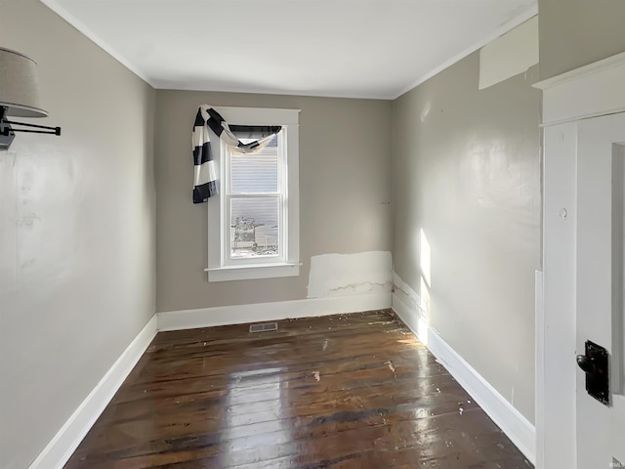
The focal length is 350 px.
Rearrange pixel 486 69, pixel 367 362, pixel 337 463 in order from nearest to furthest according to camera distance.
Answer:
1. pixel 337 463
2. pixel 486 69
3. pixel 367 362

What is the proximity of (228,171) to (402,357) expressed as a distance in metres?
2.42

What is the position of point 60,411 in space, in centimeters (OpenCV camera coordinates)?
(-132, 93, 182)

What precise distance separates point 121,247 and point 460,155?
2598 millimetres

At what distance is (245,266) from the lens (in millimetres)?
3617

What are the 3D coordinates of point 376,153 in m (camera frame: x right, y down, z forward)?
(0.70, -0.88, 3.79)

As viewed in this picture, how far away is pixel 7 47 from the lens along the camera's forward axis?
145 cm

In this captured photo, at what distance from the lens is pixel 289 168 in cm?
361

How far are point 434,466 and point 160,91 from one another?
11.9 ft

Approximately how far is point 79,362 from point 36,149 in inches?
47.4

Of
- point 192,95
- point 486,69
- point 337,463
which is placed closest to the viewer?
point 337,463

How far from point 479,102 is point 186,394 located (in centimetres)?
280

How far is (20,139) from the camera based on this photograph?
1516 mm

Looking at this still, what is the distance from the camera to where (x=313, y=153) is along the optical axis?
366cm

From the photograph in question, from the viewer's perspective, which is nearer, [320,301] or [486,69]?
[486,69]

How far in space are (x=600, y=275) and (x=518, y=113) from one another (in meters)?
1.36

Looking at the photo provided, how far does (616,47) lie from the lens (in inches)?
35.3

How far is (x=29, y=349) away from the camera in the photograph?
1.59 meters

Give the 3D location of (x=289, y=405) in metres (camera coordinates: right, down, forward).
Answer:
(-0.15, 1.12, 2.28)

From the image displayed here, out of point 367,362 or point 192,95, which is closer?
point 367,362

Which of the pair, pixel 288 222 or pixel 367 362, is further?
pixel 288 222

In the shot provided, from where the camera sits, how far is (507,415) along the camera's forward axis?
6.69 feet

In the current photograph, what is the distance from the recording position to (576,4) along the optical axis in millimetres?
993
